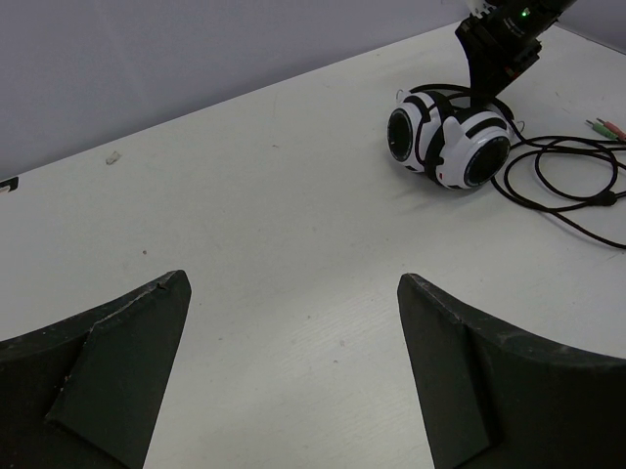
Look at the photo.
**Question:** Determine the distance from the earcups at [469, 150] to the point at [70, 422].
**Answer:** 43.0 cm

**Question:** What distance is there between the point at [460, 317] and the point at [258, 314]?
**Answer:** 33.4 cm

**Question:** How far away from the viewer does the earcups at [469, 150] sit?
**Answer:** 41.8 cm

**Question:** ok so the point at [70, 422] and the point at [386, 381], which one is further away from the camera in this shot
**Answer:** the point at [386, 381]

**Question:** Between the point at [460, 317] and the point at [258, 314], which is at greater depth?
**Answer:** the point at [258, 314]

